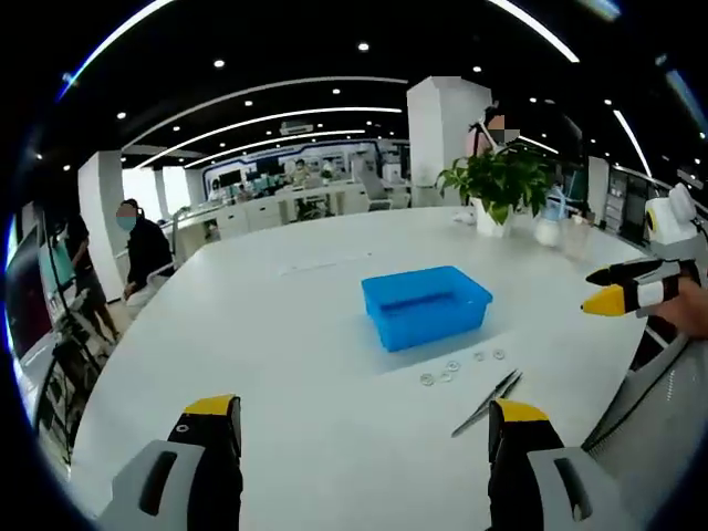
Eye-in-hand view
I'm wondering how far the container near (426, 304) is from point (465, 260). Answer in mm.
Around 237 millimetres.
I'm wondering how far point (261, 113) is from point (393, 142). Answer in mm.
Around 3110 millimetres.
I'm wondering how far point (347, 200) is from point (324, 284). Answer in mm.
Around 2469 millimetres.
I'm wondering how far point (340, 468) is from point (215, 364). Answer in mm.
Around 240 millimetres.
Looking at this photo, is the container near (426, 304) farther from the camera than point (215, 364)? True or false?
True.
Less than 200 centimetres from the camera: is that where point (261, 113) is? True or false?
False.
